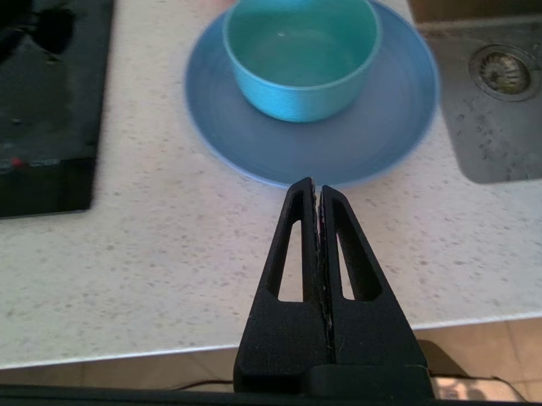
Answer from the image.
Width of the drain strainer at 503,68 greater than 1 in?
Yes.
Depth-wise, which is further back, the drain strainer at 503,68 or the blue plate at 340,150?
The drain strainer, I'd say.
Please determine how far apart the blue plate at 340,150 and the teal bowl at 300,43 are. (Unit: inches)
Close to 4.3 in.
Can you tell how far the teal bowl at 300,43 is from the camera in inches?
Somewhere near 12.8 in.
